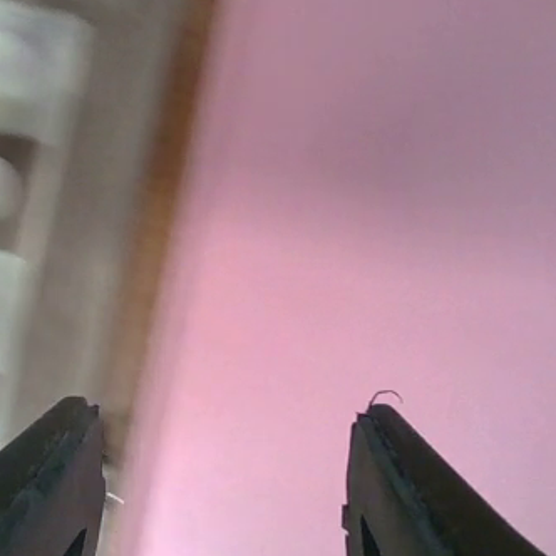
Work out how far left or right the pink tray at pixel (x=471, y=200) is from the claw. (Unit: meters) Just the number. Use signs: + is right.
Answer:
+0.076
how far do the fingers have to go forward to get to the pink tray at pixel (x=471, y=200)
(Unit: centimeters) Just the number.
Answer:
12.1
